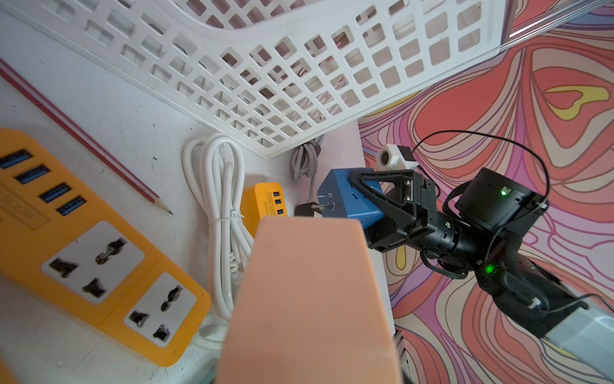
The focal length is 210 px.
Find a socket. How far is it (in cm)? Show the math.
Position in the image: (158, 314)
Edge pixels: (143, 295), (180, 325)
Apparent size = sqrt((180 - 143)^2 + (325 - 295)^2) = 48 px
Real size ≈ 3.3 cm
Distance from the camera = focal length * real size / apparent size = 210 * 3.3 / 48 = 14.4 cm
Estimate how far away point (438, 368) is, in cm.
57.9
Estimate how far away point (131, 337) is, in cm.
13.3
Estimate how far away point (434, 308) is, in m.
0.608
